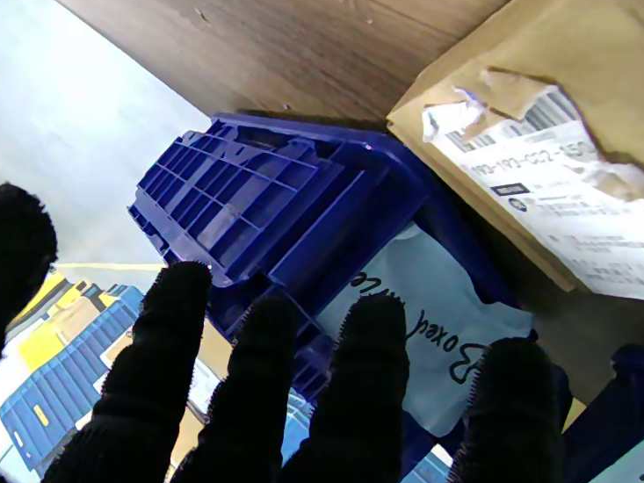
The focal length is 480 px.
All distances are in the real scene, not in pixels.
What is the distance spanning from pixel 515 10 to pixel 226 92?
349 mm

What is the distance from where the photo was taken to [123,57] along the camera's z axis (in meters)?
0.693

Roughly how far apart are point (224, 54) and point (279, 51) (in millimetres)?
89

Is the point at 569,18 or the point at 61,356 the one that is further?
the point at 61,356

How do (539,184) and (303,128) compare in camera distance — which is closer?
(539,184)

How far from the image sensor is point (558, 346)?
1.188 feet

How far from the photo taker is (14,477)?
1.571 feet

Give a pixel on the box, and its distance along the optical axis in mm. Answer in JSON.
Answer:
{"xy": [609, 90], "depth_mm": 121}

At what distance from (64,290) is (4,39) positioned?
0.482 meters

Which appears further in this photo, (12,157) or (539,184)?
(12,157)

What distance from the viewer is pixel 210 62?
409mm

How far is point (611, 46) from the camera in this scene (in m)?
0.111

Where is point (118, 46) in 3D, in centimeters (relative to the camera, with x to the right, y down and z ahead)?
(-29.6, -28.5, 65.9)

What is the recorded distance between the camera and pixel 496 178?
0.600 feet

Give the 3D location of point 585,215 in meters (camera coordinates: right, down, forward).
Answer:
(0.077, -0.008, 0.165)

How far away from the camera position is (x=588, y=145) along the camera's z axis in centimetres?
13.9

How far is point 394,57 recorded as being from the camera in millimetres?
225

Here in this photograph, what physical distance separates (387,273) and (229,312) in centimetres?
9.5
